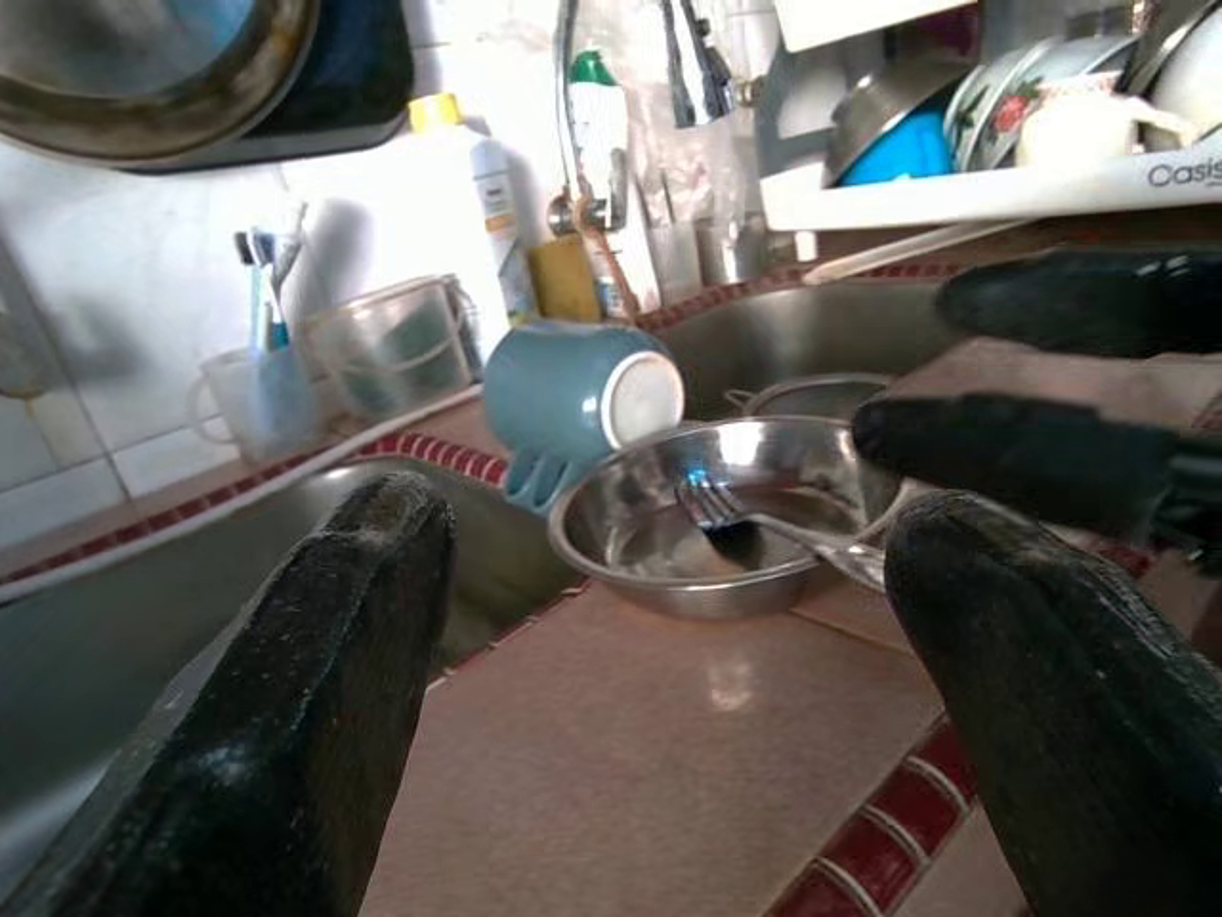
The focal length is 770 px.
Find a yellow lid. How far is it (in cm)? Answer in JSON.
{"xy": [430, 113], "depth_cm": 60.4}
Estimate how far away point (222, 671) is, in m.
0.062
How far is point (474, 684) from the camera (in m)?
0.271
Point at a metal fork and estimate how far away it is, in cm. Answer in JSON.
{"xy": [707, 501], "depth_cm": 35.6}
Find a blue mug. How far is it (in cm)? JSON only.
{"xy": [575, 392], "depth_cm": 39.3}
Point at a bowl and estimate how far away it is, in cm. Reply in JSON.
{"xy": [621, 530], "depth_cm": 33.8}
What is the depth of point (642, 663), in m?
0.263
